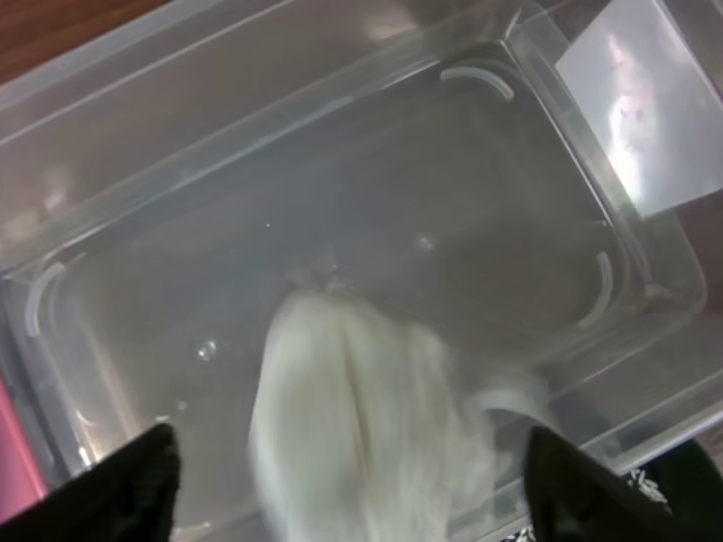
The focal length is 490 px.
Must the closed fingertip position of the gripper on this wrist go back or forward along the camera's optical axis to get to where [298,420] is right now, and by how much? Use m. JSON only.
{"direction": "forward", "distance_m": 0.134}

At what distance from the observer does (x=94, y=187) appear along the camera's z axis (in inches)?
8.47

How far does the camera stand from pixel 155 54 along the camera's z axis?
0.16 m

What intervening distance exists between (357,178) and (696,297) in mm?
173

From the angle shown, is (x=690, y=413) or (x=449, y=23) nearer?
(x=690, y=413)

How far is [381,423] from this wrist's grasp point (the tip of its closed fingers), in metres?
0.14

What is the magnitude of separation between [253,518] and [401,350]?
104 millimetres

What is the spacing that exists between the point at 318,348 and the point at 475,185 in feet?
0.37

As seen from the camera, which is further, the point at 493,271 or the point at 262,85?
the point at 493,271

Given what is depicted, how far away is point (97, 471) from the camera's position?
0.07 meters

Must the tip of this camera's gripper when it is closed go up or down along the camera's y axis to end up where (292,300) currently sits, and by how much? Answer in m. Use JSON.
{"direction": "up", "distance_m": 0.020}

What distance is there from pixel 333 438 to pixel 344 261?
84 millimetres

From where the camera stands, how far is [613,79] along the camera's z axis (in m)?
0.20

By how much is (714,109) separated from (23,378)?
31.1 cm

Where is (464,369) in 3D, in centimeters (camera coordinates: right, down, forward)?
(4.9, 4.7, 23.4)

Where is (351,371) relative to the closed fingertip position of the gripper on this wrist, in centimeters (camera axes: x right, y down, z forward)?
(-0.2, 1.2, 13.5)

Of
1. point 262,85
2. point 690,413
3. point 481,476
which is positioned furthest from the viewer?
point 481,476

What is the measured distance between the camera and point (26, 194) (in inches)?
7.51

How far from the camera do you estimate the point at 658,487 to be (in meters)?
0.23

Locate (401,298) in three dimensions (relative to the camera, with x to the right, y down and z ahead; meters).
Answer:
(0.019, 0.014, 0.239)

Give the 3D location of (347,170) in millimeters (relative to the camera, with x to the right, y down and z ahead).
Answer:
(-7, -50, 246)

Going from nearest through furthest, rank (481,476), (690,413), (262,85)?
(690,413)
(262,85)
(481,476)

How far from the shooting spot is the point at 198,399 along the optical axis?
0.23m

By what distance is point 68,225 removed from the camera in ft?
0.76

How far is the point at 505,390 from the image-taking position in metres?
0.23

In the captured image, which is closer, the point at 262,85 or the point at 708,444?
the point at 262,85

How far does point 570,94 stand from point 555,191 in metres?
0.05
